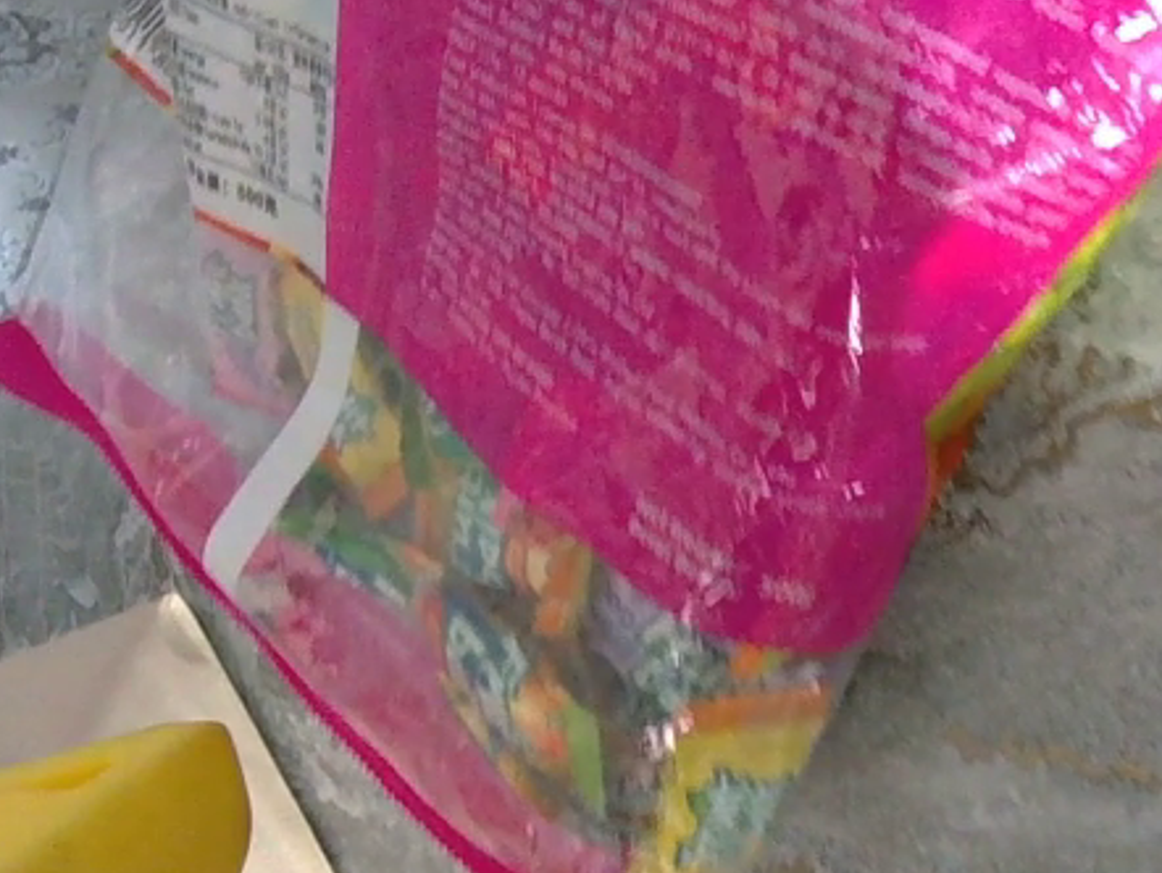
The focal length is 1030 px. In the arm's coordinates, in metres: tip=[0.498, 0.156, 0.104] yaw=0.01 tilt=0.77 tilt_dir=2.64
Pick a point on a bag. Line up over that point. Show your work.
Bag: pixel (558, 240)
Spot straight below the gripper: (1080, 571)
Error right in the image ≈ -0.047 m
Error up in the image ≈ 0.050 m
Image right, in the arm's axes = (cos(yaw), sin(yaw)) = (cos(0.01), sin(0.01)) = (1.000, 0.010)
Image up, in the arm's axes = (-sin(yaw), cos(yaw)) = (-0.010, 1.000)
Move = error right × image right + error up × image up = -0.047 × (1.000, 0.010) + 0.050 × (-0.010, 1.000) = (-0.048, 0.050) m
Target = tip + move = (0.498, 0.156) + (-0.048, 0.050) = (0.450, 0.206) m
Length of the move = √((-0.048)² + 0.050²) = 0.069 m
Lined up before the move (within 0.02 m)? 0.069 ≥ 0.02, so no
